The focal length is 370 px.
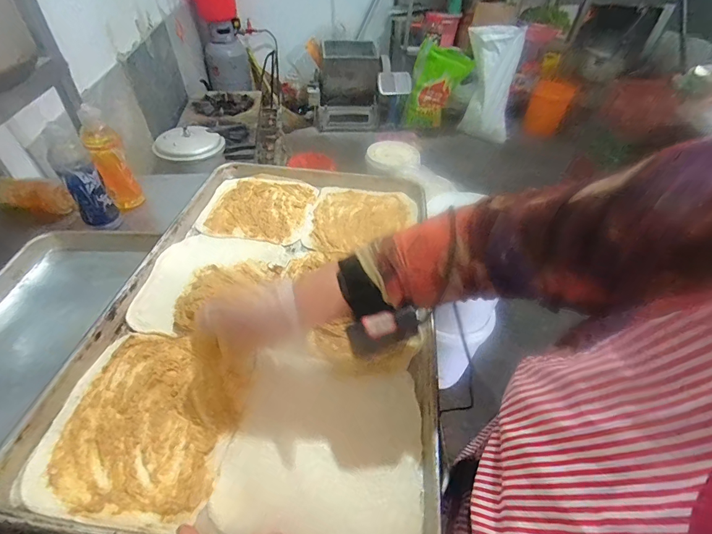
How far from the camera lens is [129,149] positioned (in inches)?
63.91

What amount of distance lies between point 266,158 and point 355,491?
1914 millimetres

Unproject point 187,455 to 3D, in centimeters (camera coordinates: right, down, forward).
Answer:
(-16.3, 18.3, 35.5)

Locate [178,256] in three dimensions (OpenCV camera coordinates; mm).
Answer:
(-270, -17, 560)

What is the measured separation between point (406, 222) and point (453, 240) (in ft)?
1.05

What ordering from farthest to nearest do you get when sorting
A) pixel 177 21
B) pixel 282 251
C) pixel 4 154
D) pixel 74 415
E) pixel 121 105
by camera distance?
pixel 177 21 → pixel 121 105 → pixel 4 154 → pixel 282 251 → pixel 74 415

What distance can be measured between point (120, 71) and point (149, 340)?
1.62 meters

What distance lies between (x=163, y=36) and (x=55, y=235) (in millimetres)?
1978

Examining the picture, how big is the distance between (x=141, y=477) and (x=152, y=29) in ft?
7.46

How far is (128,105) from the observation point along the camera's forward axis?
161.2 cm

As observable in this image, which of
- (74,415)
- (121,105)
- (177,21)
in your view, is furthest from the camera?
(177,21)

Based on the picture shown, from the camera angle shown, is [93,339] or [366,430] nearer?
[366,430]

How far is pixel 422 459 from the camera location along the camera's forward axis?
1.210 feet

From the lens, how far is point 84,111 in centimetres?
75.0

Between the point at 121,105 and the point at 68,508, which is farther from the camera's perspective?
the point at 121,105

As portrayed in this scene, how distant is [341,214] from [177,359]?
13.82 inches

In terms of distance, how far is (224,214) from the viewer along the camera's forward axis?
2.074 feet

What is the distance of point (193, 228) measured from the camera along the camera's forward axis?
602mm

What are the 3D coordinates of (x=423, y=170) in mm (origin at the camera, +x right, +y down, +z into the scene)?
(315, -451, 1709)

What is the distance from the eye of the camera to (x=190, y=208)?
620 mm

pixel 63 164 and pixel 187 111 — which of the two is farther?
pixel 187 111

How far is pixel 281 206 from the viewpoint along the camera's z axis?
0.65 m

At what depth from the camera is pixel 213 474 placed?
341 mm
